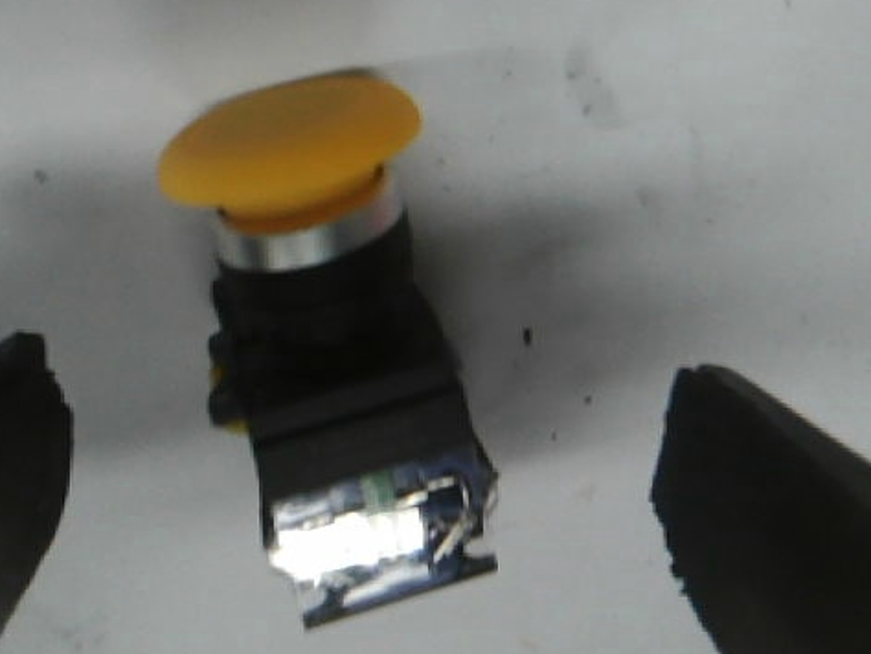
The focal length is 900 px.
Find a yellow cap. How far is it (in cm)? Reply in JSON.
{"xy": [283, 151], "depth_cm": 11.7}
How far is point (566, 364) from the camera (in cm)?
16.9
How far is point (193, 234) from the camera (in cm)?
15.0
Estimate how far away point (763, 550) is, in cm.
8.5
